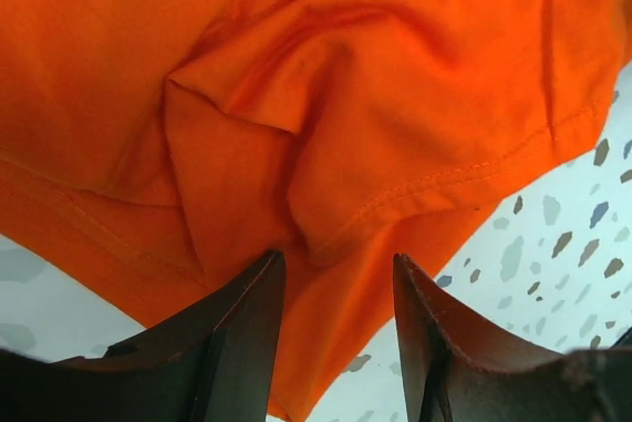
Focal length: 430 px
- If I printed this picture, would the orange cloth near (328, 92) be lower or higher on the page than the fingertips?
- higher
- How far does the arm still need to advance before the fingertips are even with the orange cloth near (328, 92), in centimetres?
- 2.9 centimetres
